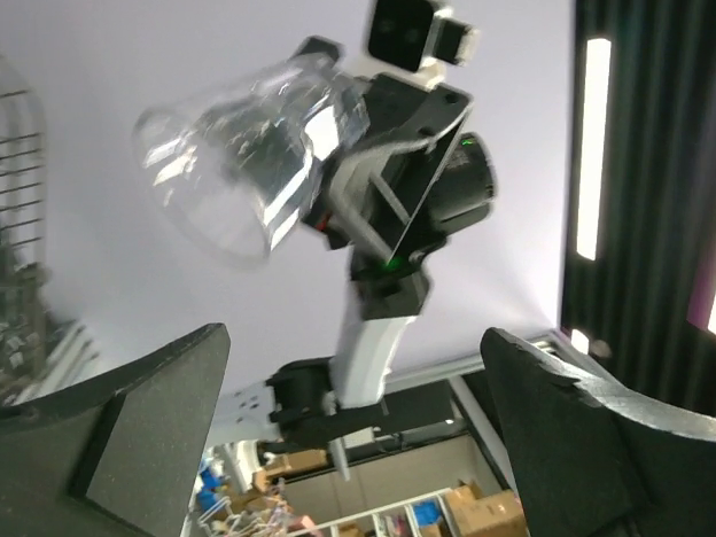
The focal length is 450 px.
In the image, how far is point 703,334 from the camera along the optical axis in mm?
1991

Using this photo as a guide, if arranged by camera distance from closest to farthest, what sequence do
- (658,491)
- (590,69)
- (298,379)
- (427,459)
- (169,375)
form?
(658,491)
(169,375)
(298,379)
(590,69)
(427,459)

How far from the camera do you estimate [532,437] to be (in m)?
0.107

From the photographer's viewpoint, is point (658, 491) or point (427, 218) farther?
point (427, 218)

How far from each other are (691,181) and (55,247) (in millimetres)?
2271

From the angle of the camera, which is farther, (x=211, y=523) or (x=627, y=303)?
(x=211, y=523)

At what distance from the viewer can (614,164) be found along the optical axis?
230.4 centimetres

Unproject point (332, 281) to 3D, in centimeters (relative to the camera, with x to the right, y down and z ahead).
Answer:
(-4.9, 2.5, 85.5)

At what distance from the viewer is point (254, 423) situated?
0.532 m

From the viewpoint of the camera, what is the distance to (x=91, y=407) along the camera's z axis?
0.073 m

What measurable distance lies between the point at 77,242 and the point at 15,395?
0.258m

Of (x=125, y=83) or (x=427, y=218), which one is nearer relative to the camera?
(x=427, y=218)

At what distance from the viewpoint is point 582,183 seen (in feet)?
8.501

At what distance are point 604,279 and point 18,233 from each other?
274.0 centimetres

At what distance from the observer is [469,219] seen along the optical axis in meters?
0.359

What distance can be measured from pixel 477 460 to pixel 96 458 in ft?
16.865

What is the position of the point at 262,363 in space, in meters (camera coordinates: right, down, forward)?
(-0.193, 0.191, 0.899)

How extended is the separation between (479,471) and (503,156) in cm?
451.5

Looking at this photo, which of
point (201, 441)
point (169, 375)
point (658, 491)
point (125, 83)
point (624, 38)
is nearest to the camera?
point (658, 491)

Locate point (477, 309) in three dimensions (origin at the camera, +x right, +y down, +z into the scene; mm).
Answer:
(251, 85, 934)

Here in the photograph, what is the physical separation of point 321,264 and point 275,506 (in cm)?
348.3

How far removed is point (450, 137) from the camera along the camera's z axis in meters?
0.238

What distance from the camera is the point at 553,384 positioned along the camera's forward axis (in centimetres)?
9.7
